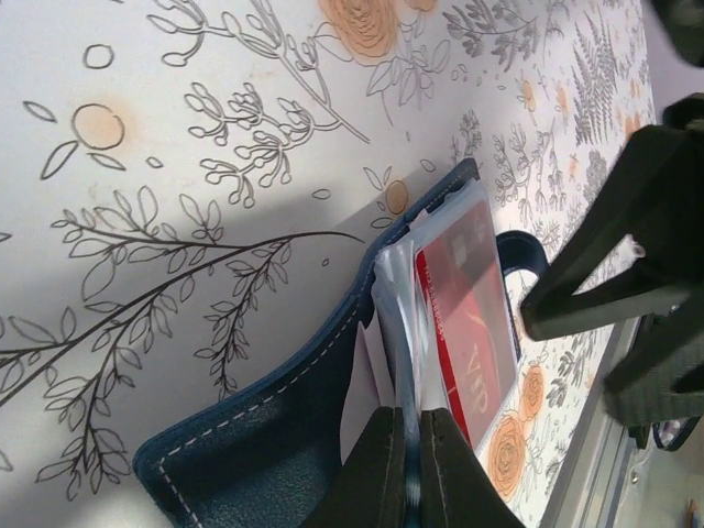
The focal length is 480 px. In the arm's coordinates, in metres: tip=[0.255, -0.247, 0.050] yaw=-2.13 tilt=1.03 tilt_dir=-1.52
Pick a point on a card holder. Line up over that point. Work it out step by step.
Card holder: pixel (239, 468)
Spot straight below the gripper: (290, 410)
Offset right in the picture ≈ -0.014 m
Offset up in the picture ≈ -0.010 m
Picture right, in the arm's axes = (cos(yaw), sin(yaw)) = (cos(-2.13), sin(-2.13)) = (-0.531, -0.848)
Picture up, in the arm's axes = (-sin(yaw), cos(yaw)) = (0.848, -0.531)
Move = offset right × picture right + offset up × picture up = -0.014 × (-0.531, -0.848) + (-0.010) × (0.848, -0.531) = (-0.001, 0.017) m
Goal = tip + move = (0.255, -0.247) + (-0.001, 0.017) = (0.254, -0.230) m
Length of the move = √((-0.001)² + 0.017²) = 0.017 m
Already lined up (within 0.02 m)? 0.017 < 0.02, so yes
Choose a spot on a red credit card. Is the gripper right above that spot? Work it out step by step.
Red credit card: pixel (459, 277)
Spot straight below the gripper: (290, 410)
Offset right in the picture ≈ 0.068 m
Offset up in the picture ≈ 0.035 m
Picture right, in the arm's axes = (cos(yaw), sin(yaw)) = (cos(-2.13), sin(-2.13)) = (-0.531, -0.848)
Picture up, in the arm's axes = (-sin(yaw), cos(yaw)) = (0.848, -0.531)
Move = offset right × picture right + offset up × picture up = 0.068 × (-0.531, -0.848) + 0.035 × (0.848, -0.531) = (-0.006, -0.076) m
Goal = tip + move = (0.255, -0.247) + (-0.006, -0.076) = (0.249, -0.323) m
Length of the move = √((-0.006)² + (-0.076)²) = 0.076 m
Lined up (within 0.02 m)? 0.076 ≥ 0.02, so no
